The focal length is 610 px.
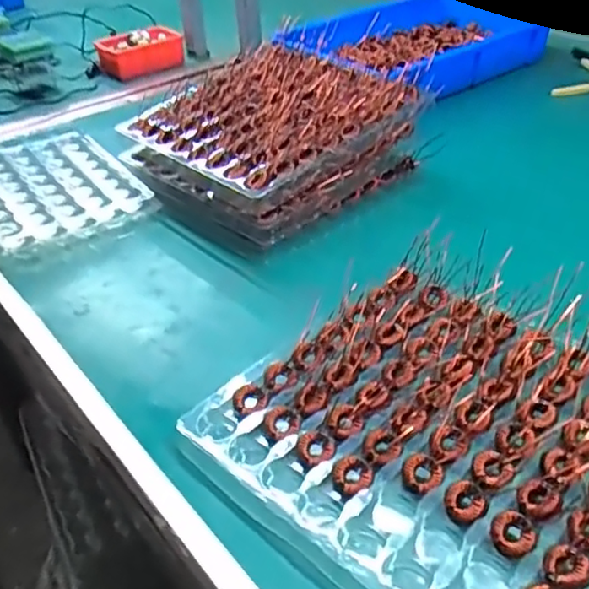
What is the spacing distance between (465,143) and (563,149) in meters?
0.130

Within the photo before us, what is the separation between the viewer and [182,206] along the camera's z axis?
2.411 feet

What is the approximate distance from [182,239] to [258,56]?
31.1 cm

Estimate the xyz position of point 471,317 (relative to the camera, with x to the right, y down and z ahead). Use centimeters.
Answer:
(15.4, 2.0, 53.3)

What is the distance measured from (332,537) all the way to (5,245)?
48.3cm

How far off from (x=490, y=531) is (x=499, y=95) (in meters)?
0.768

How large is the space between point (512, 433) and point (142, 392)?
291mm

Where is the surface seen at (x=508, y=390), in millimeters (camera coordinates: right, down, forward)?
(164, 73, 469)

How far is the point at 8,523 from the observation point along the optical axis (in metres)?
1.189

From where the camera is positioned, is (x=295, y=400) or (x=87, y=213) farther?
(x=87, y=213)

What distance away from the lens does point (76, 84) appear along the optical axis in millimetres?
1140

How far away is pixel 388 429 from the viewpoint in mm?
448

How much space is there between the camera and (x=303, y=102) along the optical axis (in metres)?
0.733

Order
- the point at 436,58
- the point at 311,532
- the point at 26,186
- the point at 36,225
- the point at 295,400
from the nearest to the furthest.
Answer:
the point at 311,532, the point at 295,400, the point at 36,225, the point at 26,186, the point at 436,58

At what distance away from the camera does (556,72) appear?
1.050m

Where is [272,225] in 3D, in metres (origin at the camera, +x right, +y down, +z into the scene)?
(-0.024, -0.074, 0.656)

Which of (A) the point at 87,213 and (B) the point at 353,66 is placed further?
(B) the point at 353,66

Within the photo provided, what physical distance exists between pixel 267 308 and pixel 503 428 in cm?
25.4

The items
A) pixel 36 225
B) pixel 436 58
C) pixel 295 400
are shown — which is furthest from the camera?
pixel 436 58

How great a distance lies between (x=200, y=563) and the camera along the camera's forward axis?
379mm

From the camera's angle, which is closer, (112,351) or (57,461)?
(112,351)

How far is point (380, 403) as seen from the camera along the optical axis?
1.538ft

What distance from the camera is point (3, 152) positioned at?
845mm
